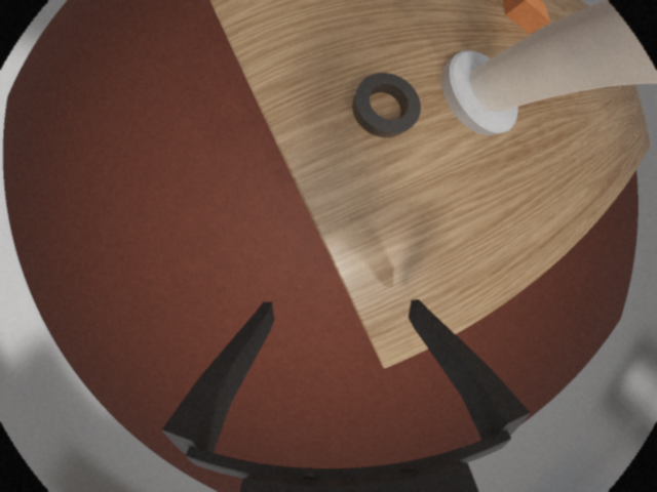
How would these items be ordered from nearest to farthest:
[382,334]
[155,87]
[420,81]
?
[420,81]
[382,334]
[155,87]

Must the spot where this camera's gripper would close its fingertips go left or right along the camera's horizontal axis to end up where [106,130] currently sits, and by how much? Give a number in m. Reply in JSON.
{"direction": "left", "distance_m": 1.494}

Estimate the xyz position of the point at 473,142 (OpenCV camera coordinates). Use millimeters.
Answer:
(141, -100, 179)

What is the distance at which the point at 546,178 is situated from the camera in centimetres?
18.8

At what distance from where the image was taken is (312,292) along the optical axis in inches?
47.18

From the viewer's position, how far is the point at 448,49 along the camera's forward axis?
0.501ft

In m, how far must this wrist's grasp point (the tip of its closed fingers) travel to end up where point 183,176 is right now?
1.220

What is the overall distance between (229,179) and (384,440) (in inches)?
98.53

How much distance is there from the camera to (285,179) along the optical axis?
3.455ft

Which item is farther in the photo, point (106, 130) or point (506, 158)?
point (106, 130)

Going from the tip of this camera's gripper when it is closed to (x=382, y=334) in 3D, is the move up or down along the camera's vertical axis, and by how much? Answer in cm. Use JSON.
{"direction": "down", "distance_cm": 4.0}

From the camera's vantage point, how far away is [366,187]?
0.188 m

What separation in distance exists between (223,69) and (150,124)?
52.7 cm

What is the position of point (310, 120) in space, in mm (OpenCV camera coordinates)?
(-15, -104, 172)

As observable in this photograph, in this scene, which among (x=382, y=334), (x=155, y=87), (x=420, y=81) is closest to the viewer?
(x=420, y=81)

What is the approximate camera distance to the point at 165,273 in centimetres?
114.4

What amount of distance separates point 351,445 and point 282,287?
181.1 centimetres

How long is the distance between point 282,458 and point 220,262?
225.3 centimetres

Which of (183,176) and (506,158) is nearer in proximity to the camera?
(506,158)

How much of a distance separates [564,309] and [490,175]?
2596 millimetres

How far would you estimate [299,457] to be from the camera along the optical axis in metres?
1.686

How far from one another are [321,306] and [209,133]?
1.092 metres

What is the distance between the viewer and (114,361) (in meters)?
1.342

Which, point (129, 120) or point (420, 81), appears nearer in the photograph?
point (420, 81)

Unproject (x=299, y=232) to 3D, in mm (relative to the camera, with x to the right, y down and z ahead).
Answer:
(-142, -67, 1117)

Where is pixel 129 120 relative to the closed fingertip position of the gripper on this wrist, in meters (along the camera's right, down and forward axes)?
(-1.234, -0.826, 0.722)

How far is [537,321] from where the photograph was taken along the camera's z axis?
4.521 ft
